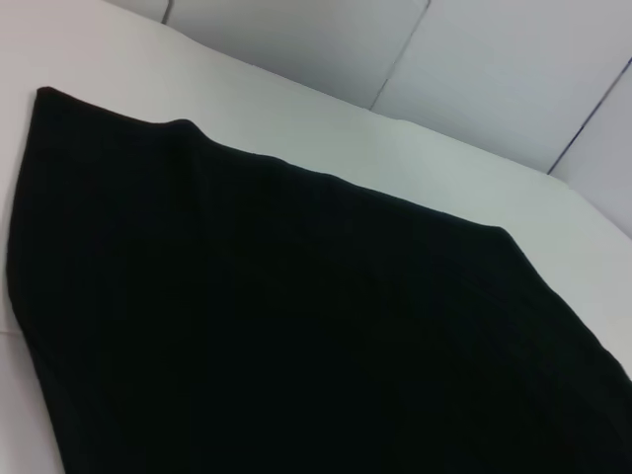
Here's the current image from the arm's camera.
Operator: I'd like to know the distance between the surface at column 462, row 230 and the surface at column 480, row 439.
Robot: about 31.0 centimetres
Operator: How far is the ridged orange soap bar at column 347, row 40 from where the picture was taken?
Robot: ridged orange soap bar not found
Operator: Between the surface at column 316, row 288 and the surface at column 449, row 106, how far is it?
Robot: about 65.1 centimetres
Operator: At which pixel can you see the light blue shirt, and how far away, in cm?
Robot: not in view
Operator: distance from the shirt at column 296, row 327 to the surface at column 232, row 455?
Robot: about 11.4 centimetres
